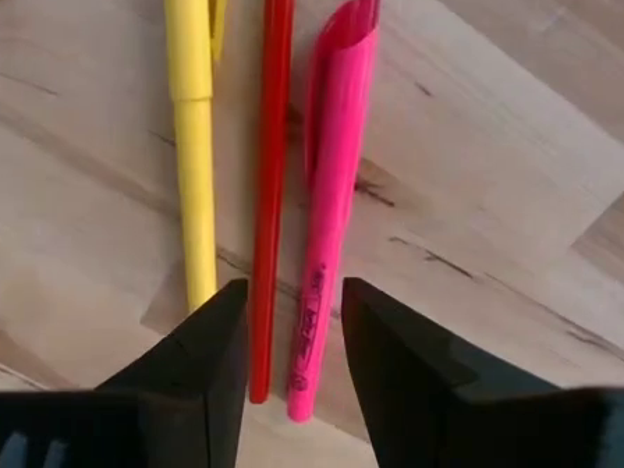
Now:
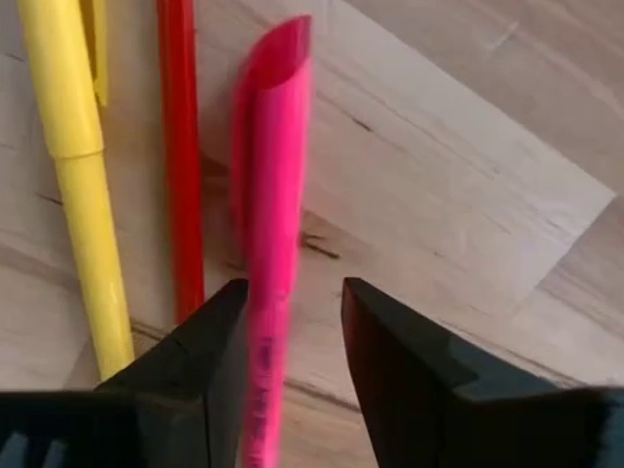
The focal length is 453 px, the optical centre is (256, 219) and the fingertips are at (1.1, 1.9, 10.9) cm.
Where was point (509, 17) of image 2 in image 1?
[557, 2]
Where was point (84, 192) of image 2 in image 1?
[193, 131]
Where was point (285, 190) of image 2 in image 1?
[347, 141]
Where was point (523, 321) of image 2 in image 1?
[555, 276]
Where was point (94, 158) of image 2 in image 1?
[203, 102]
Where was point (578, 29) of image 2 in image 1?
[620, 15]
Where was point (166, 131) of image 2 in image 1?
[262, 85]
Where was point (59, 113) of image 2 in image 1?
[183, 63]
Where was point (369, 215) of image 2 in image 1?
[423, 169]
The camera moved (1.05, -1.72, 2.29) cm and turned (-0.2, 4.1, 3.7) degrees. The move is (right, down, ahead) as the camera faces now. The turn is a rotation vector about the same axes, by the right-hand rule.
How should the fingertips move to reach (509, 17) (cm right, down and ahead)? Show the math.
Match in image 1: (557, 2)
Lens distortion: small
Without the rotation = (557, 2) rotated by (0.2, -4.1, -3.7) degrees = (499, -8)
Parallax in y = -8 - 17 = -25 px
Pixels from centre = -8 - 219 = -227 px
Depth = (focal length * move down - pixels from centre * move ahead) / parallax = (453 * (-1.72) - (-227) * 2.29) / (-25) = (-779.16 - (-519.83)) / (-25) = -259.33 / (-25) = 10.4 cm
Right of the camera = (x - centre x) * depth / focal length = (509 - 256) * 10.4 / 453 = 5.8 cm
Down from the camera = (y - centre y) * depth / focal length = (17 - 219) * 10.4 / 453 = -4.6 cm
Offset = (right, down, depth) - fingertips = (5.8, -4.6, 10.4) - (1.1, 1.9, 10.9) = (4.7, -6.5, -0.5) cm
Would closing now pinch that exact spot? no
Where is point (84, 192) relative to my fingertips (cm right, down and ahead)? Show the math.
Match in image 1: (193, 131)
Lens distortion: small
Without the rotation = (193, 131) rotated by (0.2, -4.1, -3.7) degrees = (154, 134)
Parallax in x = 154 - 84 = 70 px
Pixels from centre = 154 - 256 = -102 px
Depth = (focal length * move right - pixels from centre * move ahead) / parallax = (453 * 1.05 - (-102) * 2.29) / 70 = (475.65 - (-233.58)) / 70 = 709.23 / 70 = 10.1 cm
Right of the camera = (x - centre x) * depth / focal length = (84 - 256) * 10.1 / 453 = -3.8 cm
Down from the camera = (y - centre y) * depth / focal length = (192 - 219) * 10.1 / 453 = -0.6 cm
Offset = (right, down, depth) - fingertips = (-3.8, -0.6, 10.1) - (1.1, 1.9, 10.9) = (-4.9, -2.5, -0.8) cm
Would closing now pinch that exact spot? no
